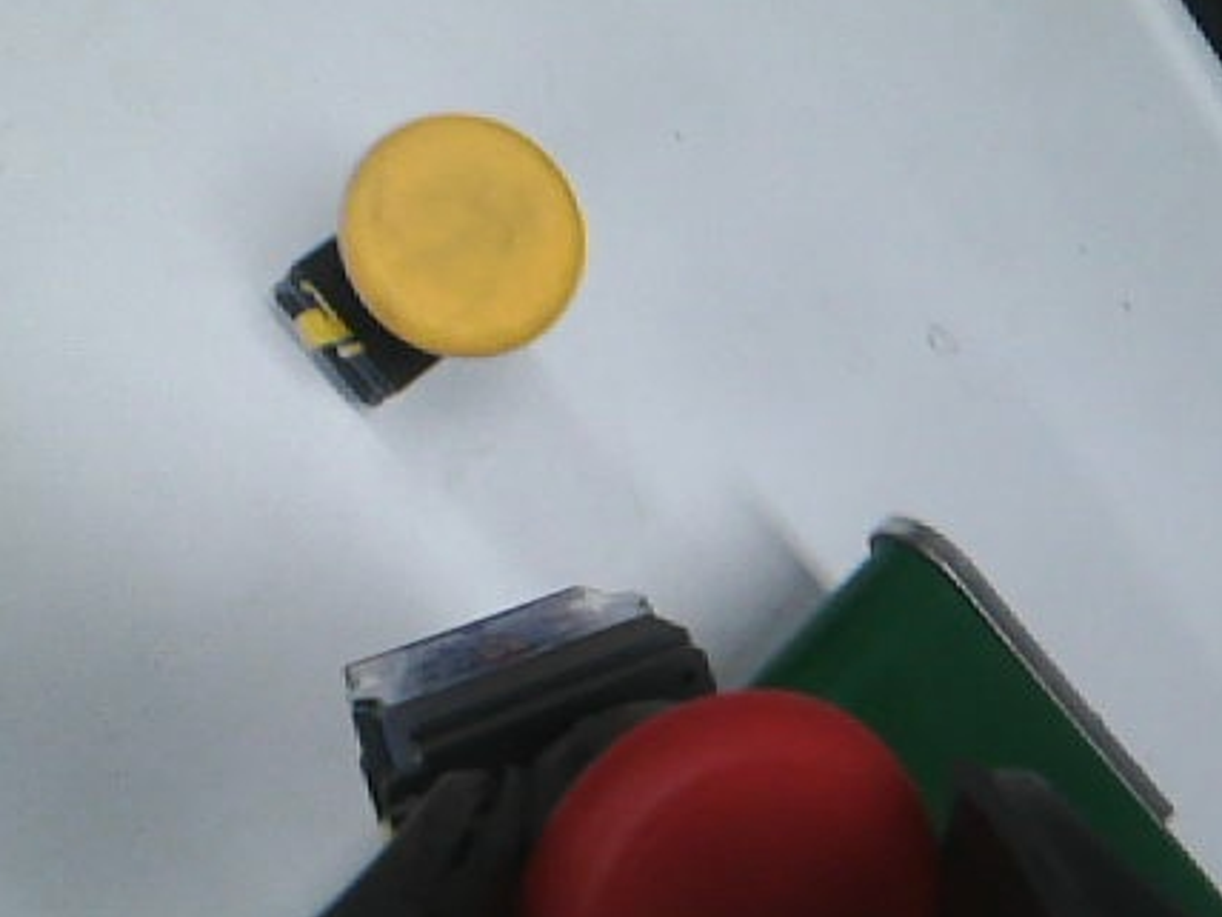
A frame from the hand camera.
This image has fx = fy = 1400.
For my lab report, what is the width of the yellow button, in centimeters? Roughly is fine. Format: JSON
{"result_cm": 4}
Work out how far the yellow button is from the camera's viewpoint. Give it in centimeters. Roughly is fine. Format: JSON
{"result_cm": 22}
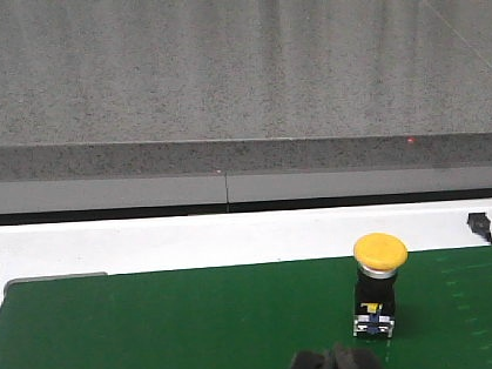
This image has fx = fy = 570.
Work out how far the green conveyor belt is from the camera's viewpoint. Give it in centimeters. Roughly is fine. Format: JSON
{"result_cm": 42}
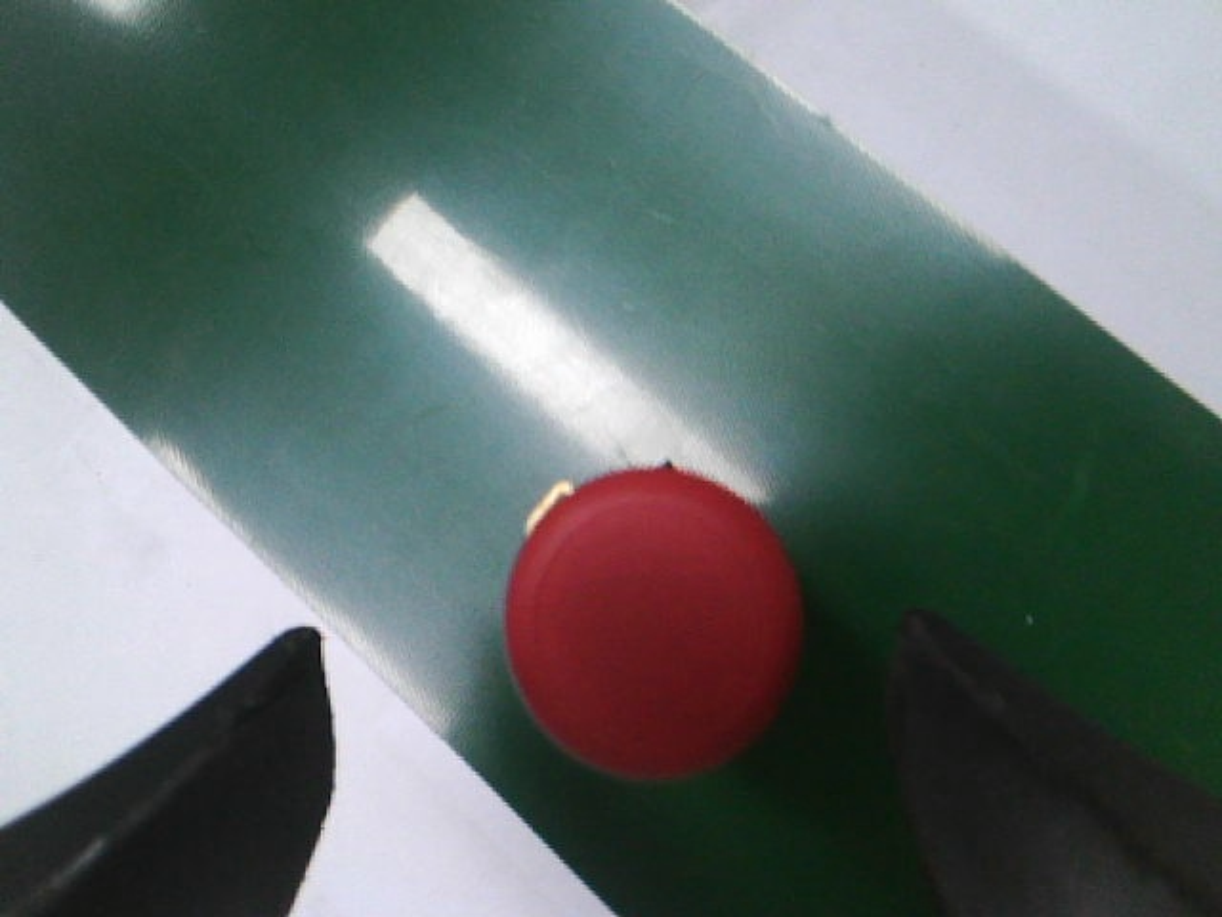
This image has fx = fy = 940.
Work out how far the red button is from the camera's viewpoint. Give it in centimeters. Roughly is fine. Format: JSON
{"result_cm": 13}
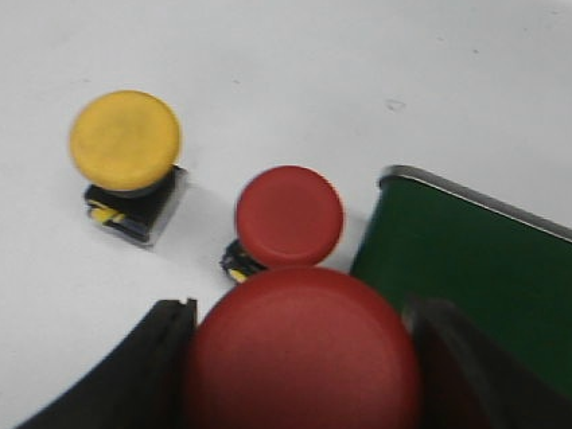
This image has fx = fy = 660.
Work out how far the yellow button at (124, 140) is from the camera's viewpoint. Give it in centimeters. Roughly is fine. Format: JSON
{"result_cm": 23}
